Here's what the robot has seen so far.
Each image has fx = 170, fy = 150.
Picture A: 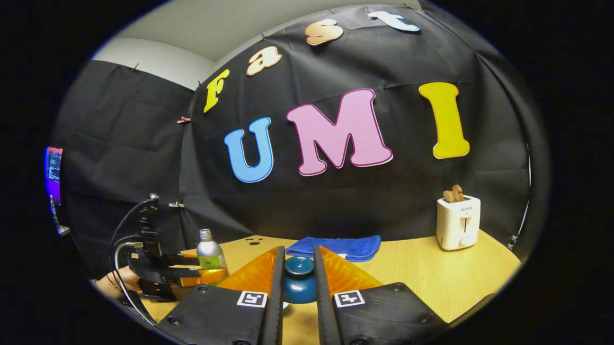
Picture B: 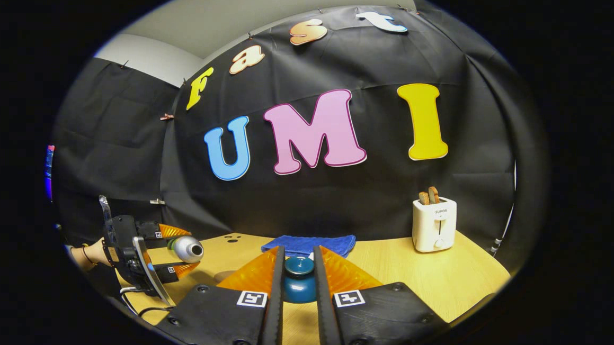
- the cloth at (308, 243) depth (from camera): 60.4 centimeters
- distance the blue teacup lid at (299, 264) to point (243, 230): 83.9 centimeters
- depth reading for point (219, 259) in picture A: 27.1 centimeters
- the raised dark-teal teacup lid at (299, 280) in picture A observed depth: 9.5 centimeters
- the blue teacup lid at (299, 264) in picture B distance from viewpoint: 10.2 centimeters
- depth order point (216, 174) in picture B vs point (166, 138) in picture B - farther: point (166, 138) in picture B
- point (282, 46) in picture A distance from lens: 77.6 centimeters
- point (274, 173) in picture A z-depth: 75.8 centimeters
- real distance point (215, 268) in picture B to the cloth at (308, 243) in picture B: 36.1 centimeters
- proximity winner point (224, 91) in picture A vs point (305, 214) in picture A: point (305, 214) in picture A
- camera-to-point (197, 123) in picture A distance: 114.2 centimeters
